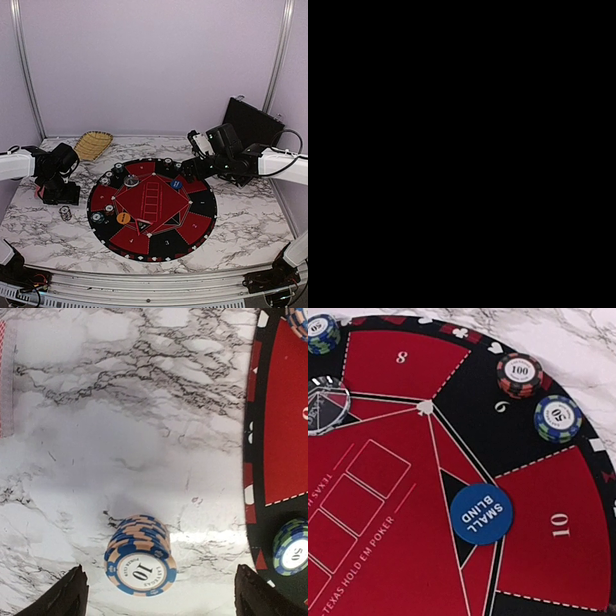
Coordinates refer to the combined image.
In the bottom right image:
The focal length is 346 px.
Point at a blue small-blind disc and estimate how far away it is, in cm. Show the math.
Position in the image: (481, 512)
Endpoints: (450, 515), (513, 515)
Size in pixels = 513 - 450 = 63 px
Actual size ~ 4.8 cm
Distance from the camera = focal length * actual size / size in pixels = 346 * 4.8 / 63 = 26.4 cm
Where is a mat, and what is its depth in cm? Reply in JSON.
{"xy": [389, 551], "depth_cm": 25.7}
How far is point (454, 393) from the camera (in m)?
0.308
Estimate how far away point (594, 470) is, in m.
0.271
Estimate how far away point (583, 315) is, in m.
0.343
